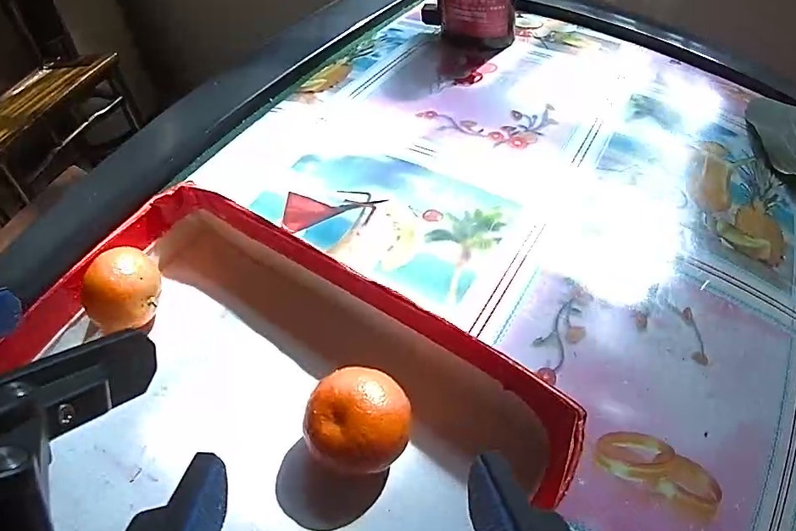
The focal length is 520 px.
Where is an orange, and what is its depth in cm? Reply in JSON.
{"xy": [358, 419], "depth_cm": 15.4}
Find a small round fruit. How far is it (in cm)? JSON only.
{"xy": [122, 285], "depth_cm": 19.8}
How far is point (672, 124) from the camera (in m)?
0.261
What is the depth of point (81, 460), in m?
0.189
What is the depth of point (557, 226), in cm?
22.6
